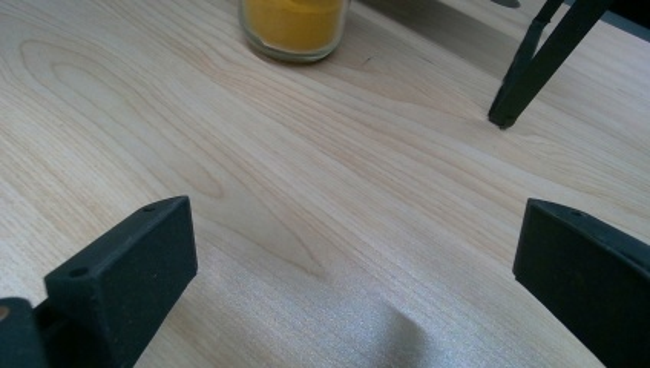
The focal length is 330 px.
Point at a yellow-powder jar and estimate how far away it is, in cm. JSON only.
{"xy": [293, 25], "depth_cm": 10.3}
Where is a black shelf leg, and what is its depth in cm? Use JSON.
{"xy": [528, 72], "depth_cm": 10.6}
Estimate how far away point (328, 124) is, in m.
0.102
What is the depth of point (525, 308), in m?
0.078
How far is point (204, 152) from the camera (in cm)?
8.6
